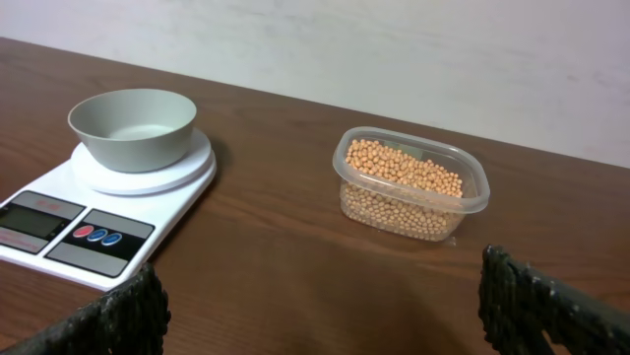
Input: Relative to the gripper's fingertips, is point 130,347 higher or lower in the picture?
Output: lower
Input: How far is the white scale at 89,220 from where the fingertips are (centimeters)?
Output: 28.2 centimetres
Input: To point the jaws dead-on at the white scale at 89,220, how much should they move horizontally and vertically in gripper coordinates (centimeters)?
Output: left: 20.5 centimetres, down: 8.6 centimetres
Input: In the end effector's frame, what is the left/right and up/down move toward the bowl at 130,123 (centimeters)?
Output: left: 21.9 centimetres, down: 3.0 centimetres
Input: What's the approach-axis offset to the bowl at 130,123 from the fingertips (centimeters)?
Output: 29.8 centimetres
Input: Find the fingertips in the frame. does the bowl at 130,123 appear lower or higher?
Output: higher
